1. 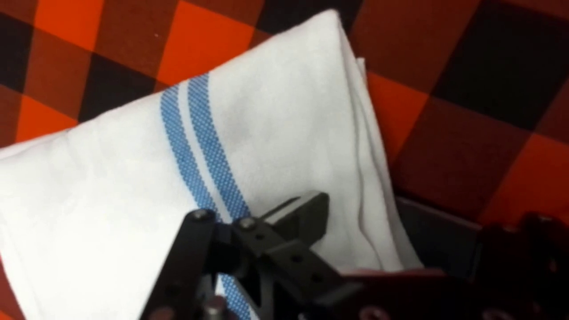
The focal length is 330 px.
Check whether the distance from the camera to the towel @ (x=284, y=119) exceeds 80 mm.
Yes
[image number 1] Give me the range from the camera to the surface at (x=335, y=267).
Around 90 mm.
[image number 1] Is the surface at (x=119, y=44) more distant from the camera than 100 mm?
Yes
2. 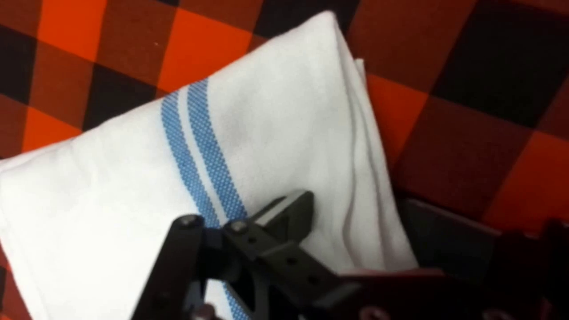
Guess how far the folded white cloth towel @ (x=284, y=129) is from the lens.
Roughly 138 mm.
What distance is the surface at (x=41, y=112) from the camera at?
Estimated at 197 mm.
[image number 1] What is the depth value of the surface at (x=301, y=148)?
I'd estimate 139 mm.
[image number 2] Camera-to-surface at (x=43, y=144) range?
It's 201 mm away.
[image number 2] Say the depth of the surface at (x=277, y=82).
It's roughly 136 mm from the lens.
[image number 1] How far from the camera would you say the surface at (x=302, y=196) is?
The camera is 140 mm from the surface at (x=302, y=196).
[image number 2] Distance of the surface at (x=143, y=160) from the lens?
Estimated at 159 mm.
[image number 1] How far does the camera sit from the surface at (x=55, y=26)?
180 mm from the camera.
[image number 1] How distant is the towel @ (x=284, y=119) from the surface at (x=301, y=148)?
About 14 mm, straight-line.
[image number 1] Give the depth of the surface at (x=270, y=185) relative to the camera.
About 144 mm from the camera.
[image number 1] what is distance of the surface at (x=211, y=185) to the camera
150 mm, roughly.
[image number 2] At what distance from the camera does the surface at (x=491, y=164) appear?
I'd say 132 mm.
